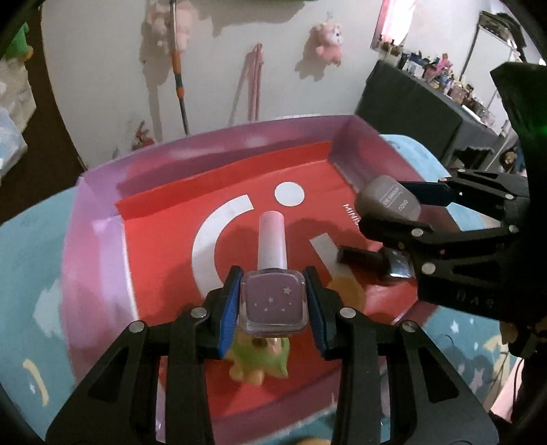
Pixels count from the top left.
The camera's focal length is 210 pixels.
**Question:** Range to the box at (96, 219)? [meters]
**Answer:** Looks like 0.148 m.

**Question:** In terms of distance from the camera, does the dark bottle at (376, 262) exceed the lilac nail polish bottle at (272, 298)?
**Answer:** yes

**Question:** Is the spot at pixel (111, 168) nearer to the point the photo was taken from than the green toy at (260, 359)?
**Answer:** no

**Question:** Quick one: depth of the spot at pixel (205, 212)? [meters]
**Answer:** Depth: 0.204 m.

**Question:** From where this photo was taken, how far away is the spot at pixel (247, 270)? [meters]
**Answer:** About 0.177 m from the camera.

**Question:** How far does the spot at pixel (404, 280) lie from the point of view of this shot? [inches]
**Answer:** 6.7 in from the camera.

